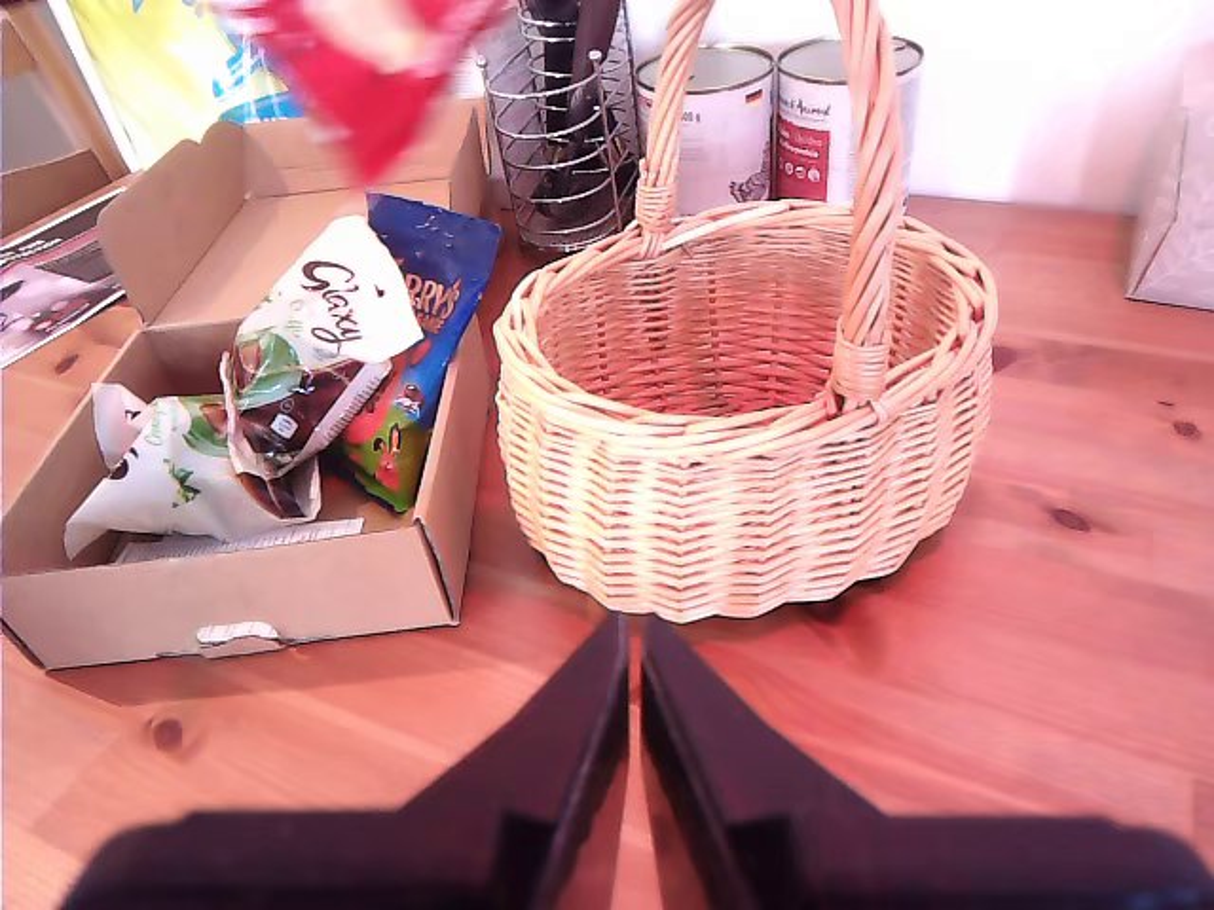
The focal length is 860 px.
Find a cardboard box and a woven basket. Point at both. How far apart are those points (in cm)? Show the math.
Cardboard box: at (257, 615), depth ≈ 38.2 cm
Woven basket: at (740, 476), depth ≈ 30.0 cm
Offset across the image ≈ 21.3 cm
Depth offset = 38.2 − 30.0 = 8.2 cm
Distance = √(offset across the image² + depth offset²) = √(21.3² + 8.2²) = 22.8 cm
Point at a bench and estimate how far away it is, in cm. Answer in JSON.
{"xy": [1063, 628], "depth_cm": 36.3}
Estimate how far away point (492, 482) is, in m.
0.471
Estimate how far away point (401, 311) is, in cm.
45.1
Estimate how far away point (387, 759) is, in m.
0.347
